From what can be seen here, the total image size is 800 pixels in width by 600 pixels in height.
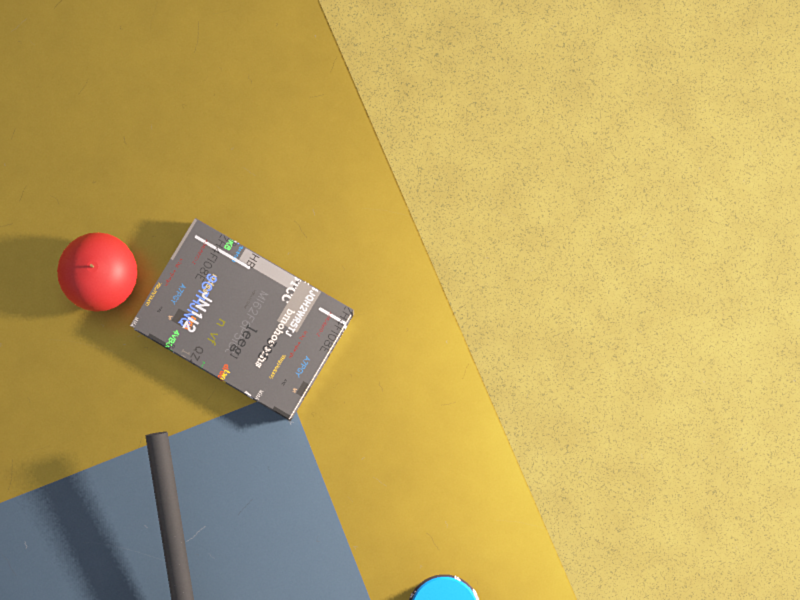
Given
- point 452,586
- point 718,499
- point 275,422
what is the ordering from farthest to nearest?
point 718,499, point 275,422, point 452,586

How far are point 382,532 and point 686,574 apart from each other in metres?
0.899

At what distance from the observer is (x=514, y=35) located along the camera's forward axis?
3.264 metres

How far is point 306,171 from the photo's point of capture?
242.0 centimetres

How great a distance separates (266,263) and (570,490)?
0.933 m

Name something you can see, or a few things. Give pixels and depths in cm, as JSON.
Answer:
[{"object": "book", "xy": [242, 319], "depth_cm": 236.5}]

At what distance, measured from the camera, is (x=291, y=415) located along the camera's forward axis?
7.812 ft

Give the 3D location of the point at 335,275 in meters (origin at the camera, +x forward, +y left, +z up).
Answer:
(2.406, 0.065, 0.025)

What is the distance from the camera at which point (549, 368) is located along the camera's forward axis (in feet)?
10.512

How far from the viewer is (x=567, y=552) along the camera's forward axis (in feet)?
10.406

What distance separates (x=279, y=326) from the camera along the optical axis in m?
2.364

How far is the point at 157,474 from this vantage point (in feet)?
7.582

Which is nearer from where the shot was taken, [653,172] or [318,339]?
[318,339]

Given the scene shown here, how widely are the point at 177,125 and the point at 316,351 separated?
0.277 metres

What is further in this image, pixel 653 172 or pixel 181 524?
pixel 653 172

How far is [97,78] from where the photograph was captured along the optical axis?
7.981 feet

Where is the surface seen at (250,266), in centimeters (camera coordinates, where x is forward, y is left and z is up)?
(237.2, 14.8, 3.3)

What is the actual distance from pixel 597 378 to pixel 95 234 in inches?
40.57
